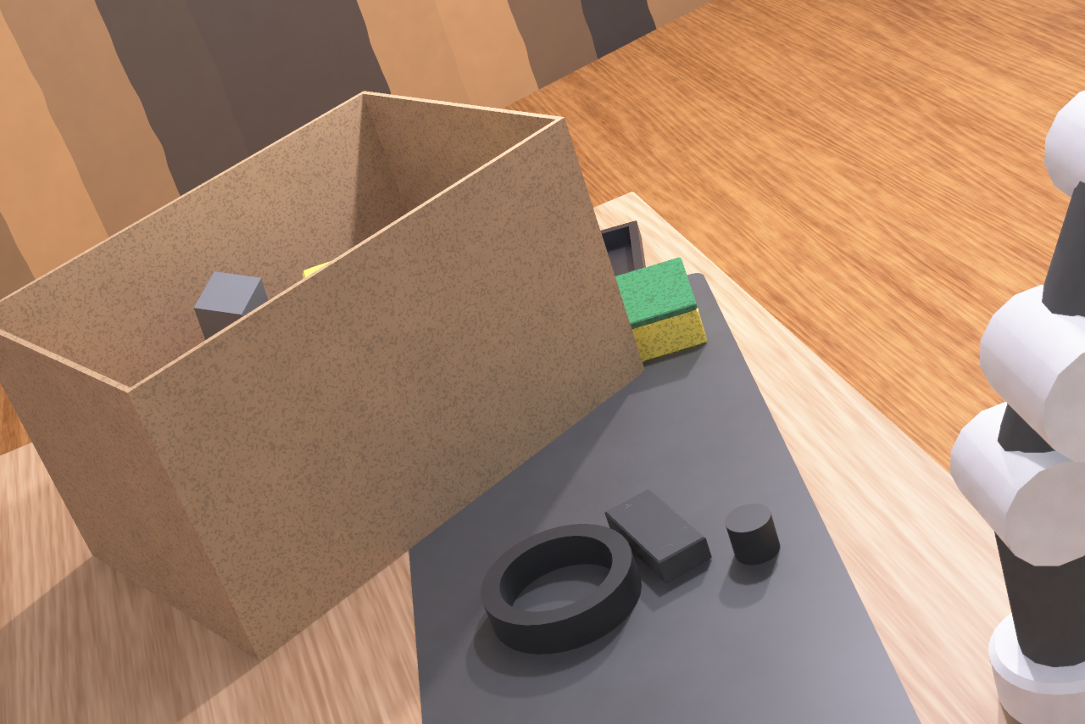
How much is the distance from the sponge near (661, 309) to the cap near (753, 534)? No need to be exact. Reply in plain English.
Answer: The segment joining the sponge near (661, 309) and the cap near (753, 534) has a length of 1 foot.
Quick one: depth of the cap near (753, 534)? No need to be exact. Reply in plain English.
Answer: In camera coordinates, the cap near (753, 534) has a depth of 3 feet.
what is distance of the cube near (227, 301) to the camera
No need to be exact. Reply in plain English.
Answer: From the lens, the cube near (227, 301) is about 4 feet away.
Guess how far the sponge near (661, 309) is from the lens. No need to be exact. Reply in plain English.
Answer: Looking through the camera, the sponge near (661, 309) is about 4 feet away.
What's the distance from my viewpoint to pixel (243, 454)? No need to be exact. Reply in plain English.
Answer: The range from the camera to pixel (243, 454) is 4 feet.
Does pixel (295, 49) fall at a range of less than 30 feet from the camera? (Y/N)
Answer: Y
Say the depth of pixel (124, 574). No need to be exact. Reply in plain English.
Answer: Relative to the camera, pixel (124, 574) sits at a depth of 4 feet.
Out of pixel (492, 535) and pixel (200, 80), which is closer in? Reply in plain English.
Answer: Comparing pixel (492, 535) with pixel (200, 80), the nearer to the camera is pixel (492, 535).
